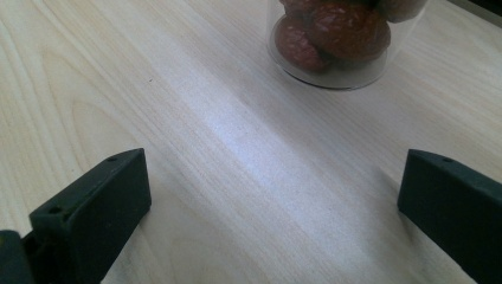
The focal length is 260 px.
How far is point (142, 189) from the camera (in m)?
0.078
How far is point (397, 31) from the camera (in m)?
0.101
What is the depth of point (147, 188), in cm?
8.4
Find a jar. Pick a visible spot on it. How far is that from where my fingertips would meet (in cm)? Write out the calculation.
Where the fingertips would meet: pixel (270, 156), depth: about 11.2 cm
Jar: pixel (336, 38), depth: about 10.0 cm
Ahead = object depth - fingertip depth = 10.0 - 11.2 = -1.2 cm
Right of the fingertips: about 2.5 cm
Down from the fingertips: about -4.7 cm
Straight-line distance = sqrt(ahead^2 + right^2 + down^2) = sqrt((-1.2)^2 + 2.5^2 + (-4.7)^2) = 5.5 cm
